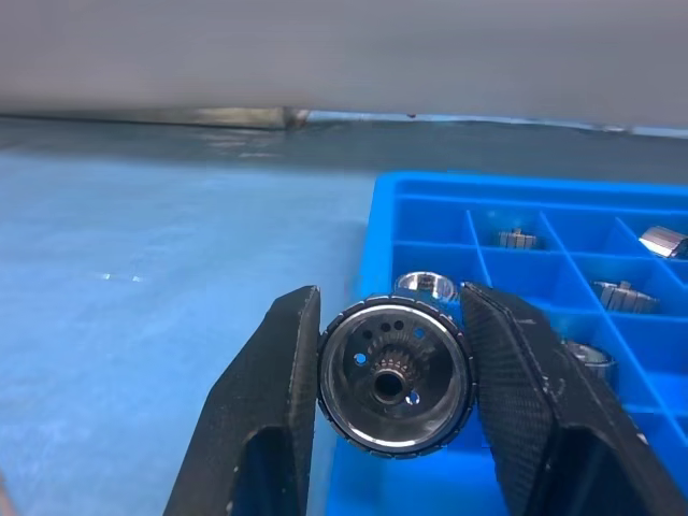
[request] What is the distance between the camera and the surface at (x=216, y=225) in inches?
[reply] Approximately 14.5 inches.
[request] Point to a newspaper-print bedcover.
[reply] No newspaper-print bedcover in view, so I can't say.
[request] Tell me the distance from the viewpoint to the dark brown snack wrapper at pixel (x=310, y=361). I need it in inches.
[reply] I can't spot any dark brown snack wrapper.
